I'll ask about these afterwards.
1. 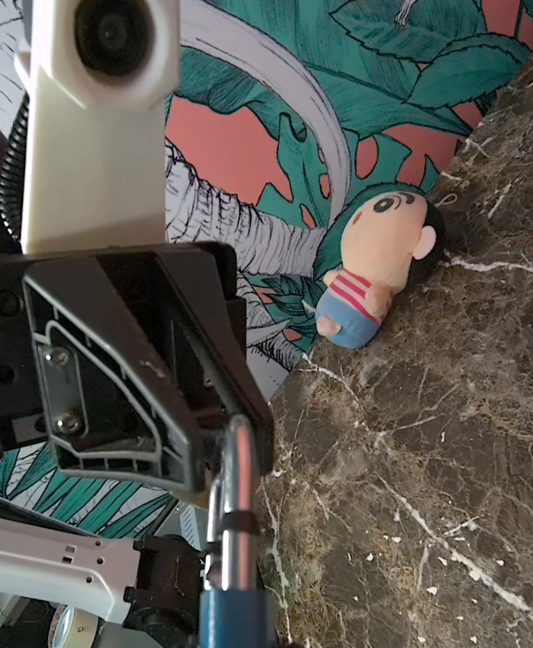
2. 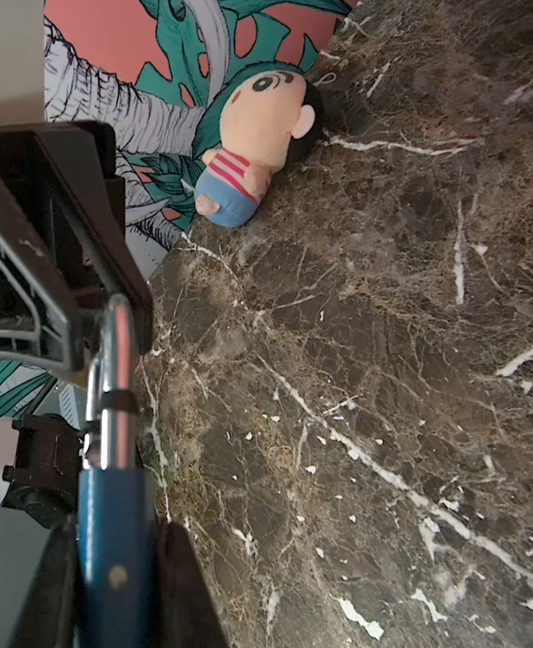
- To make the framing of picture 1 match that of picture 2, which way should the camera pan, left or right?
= right
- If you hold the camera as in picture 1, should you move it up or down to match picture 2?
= down
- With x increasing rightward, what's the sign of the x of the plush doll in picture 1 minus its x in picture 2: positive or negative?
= positive
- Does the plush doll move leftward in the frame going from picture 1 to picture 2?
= yes
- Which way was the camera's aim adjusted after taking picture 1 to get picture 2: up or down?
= down
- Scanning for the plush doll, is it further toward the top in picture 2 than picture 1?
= yes
